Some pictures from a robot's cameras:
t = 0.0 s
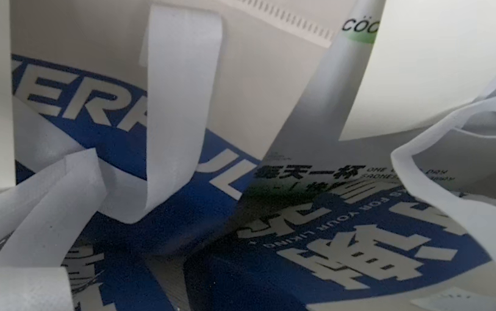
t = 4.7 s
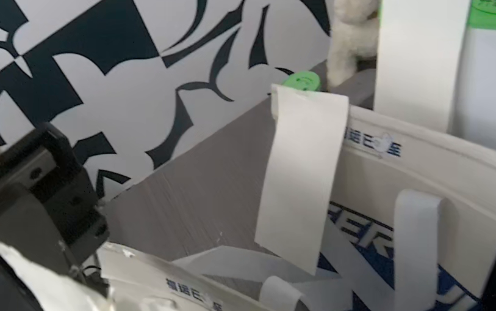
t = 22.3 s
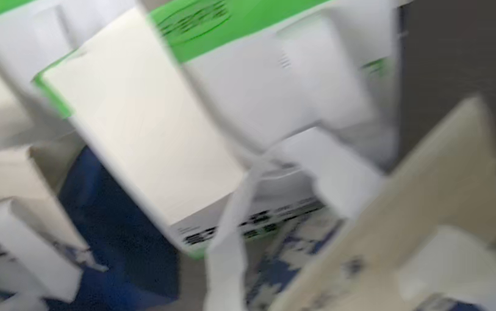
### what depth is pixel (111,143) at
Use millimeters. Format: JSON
{"result_mm": 248}

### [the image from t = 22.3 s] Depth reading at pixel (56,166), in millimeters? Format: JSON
{"result_mm": 246}

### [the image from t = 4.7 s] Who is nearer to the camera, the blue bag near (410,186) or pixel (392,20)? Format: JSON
{"result": "blue bag near (410,186)"}

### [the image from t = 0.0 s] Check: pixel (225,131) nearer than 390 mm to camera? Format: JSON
{"result": true}

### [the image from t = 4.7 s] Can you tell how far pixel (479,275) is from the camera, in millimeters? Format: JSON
{"result_mm": 292}

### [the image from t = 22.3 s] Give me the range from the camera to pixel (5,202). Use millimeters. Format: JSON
{"result_mm": 250}

